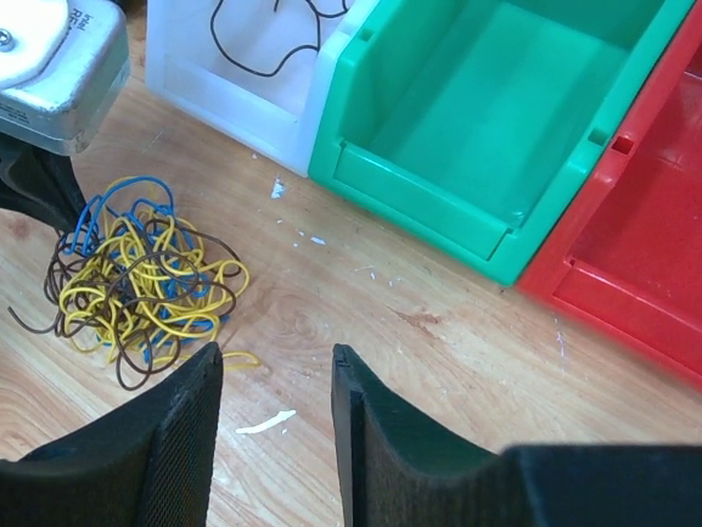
Query: Which is closer to the gripper's jaws: the white bin near (263, 108), or the red bin near (678, 258)?
Result: white bin
